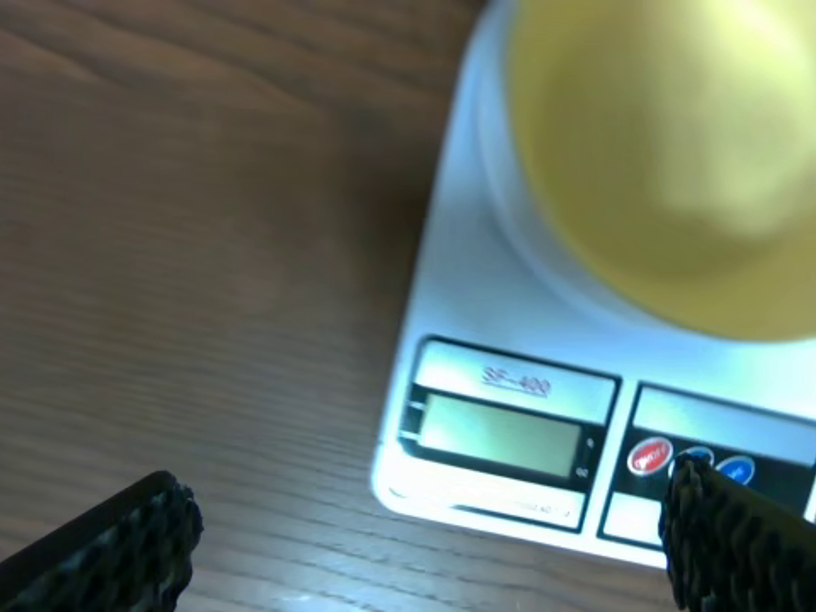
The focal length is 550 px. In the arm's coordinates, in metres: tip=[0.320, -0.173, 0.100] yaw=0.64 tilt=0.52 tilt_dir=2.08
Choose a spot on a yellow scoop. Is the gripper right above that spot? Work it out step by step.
Yellow scoop: pixel (740, 128)
Going straight down, the gripper lands at: (406, 425)
Error right in the image ≈ 0.100 m
Error up in the image ≈ 0.093 m
Image right, in the arm's axes = (cos(yaw), sin(yaw)) = (cos(0.64), sin(0.64)) = (0.802, 0.597)
Image up, in the arm's axes = (-sin(yaw), cos(yaw)) = (-0.597, 0.802)
Move = error right × image right + error up × image up = 0.100 × (0.802, 0.597) + 0.093 × (-0.597, 0.802) = (0.025, 0.134) m
Goal = tip + move = (0.320, -0.173) + (0.025, 0.134) = (0.345, -0.039) m
Distance to move = √(0.025² + 0.134²) = 0.136 m
Lined up (within 0.02 m)? 0.136 ≥ 0.02, so no
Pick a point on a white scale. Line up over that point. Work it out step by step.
White scale: pixel (555, 393)
Going straight down, the gripper lands at: (406, 425)
Error right in the image ≈ 0.049 m
Error up in the image ≈ 0.010 m
Image right, in the arm's axes = (cos(yaw), sin(yaw)) = (cos(0.64), sin(0.64)) = (0.802, 0.597)
Image up, in the arm's axes = (-sin(yaw), cos(yaw)) = (-0.597, 0.802)
Move = error right × image right + error up × image up = 0.049 × (0.802, 0.597) + 0.010 × (-0.597, 0.802) = (0.033, 0.037) m
Goal = tip + move = (0.320, -0.173) + (0.033, 0.037) = (0.353, -0.136) m
Distance to move = √(0.033² + 0.037²) = 0.050 m
Already lined up (within 0.02 m)? 0.050 ≥ 0.02, so no
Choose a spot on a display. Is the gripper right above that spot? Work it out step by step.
Display: pixel (476, 430)
Going straight down, the gripper lands at: (406, 425)
Error right in the image ≈ 0.023 m
Error up in the image ≈ -0.002 m
Image right, in the arm's axes = (cos(yaw), sin(yaw)) = (cos(0.64), sin(0.64)) = (0.802, 0.597)
Image up, in the arm's axes = (-sin(yaw), cos(yaw)) = (-0.597, 0.802)
Move = error right × image right + error up × image up = 0.023 × (0.802, 0.597) + (-0.002) × (-0.597, 0.802) = (0.020, 0.012) m
Goal = tip + move = (0.320, -0.173) + (0.020, 0.012) = (0.340, -0.161) m
Distance to move = √(0.020² + 0.012²) = 0.023 m
Lined up (within 0.02 m)? 0.023 ≥ 0.02, so no
